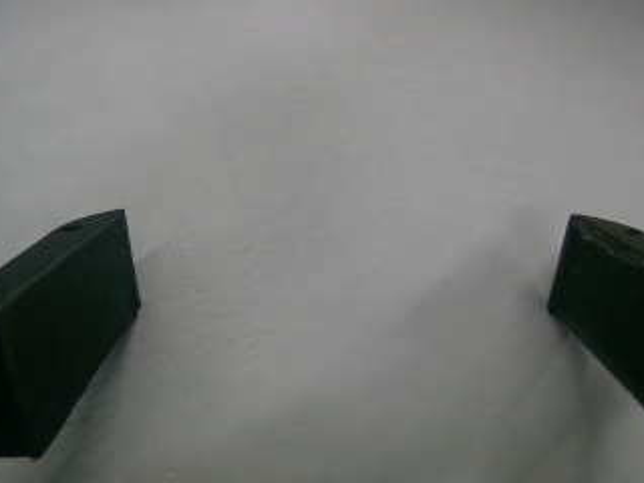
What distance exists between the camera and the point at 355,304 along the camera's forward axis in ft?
0.323

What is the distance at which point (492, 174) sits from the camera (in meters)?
0.115

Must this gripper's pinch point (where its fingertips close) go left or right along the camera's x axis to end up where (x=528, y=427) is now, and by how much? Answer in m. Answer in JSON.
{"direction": "right", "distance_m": 0.034}

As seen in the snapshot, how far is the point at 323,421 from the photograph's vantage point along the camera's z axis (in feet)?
0.289

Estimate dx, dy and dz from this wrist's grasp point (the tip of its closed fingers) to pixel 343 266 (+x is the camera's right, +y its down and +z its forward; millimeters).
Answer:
(-3, 4, -10)

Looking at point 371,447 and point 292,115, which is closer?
point 371,447

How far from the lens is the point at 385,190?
4.37 inches

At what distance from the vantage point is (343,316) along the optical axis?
0.097 m

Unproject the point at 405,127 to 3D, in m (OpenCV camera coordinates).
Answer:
(0.023, -0.031, 0.119)

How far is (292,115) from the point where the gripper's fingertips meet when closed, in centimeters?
4.0

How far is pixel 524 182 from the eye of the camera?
114mm

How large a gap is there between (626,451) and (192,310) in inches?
3.74

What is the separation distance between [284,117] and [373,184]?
0.031m

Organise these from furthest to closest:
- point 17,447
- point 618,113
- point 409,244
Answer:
point 618,113 → point 409,244 → point 17,447

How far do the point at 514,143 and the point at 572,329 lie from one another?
5.5 cm

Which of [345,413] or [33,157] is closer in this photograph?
[345,413]

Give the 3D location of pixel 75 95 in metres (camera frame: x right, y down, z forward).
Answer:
(-0.068, -0.040, 0.118)

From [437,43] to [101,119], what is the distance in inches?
3.92

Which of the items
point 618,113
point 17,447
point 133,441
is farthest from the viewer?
point 618,113

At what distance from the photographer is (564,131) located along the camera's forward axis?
0.400 feet

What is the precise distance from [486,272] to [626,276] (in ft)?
0.115

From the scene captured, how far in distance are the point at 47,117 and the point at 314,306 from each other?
0.287 ft

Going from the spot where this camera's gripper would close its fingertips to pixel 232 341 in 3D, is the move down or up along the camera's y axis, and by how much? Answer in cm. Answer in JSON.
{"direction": "down", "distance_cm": 1.9}

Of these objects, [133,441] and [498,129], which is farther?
[498,129]

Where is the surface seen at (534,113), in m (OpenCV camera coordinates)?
(0.060, -0.036, 0.124)

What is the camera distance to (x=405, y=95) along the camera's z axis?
0.124 m

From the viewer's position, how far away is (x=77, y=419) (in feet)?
0.282
